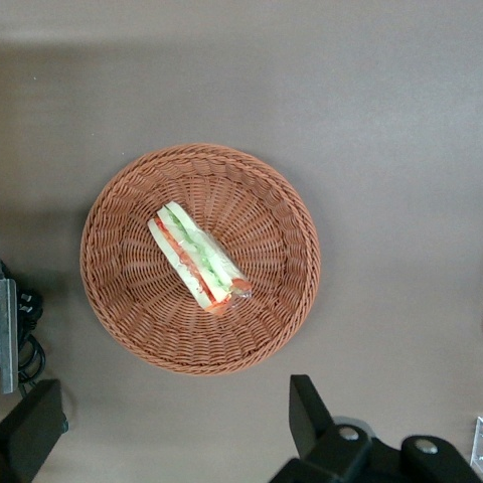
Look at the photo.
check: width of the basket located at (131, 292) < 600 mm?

yes

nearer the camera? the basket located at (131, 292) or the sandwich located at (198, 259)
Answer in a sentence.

Out of the basket located at (131, 292) and the sandwich located at (198, 259), closest to the camera is the sandwich.

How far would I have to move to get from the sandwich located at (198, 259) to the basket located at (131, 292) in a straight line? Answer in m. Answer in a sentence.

distance from the sandwich located at (198, 259) to the basket located at (131, 292) is roughly 0.153 m

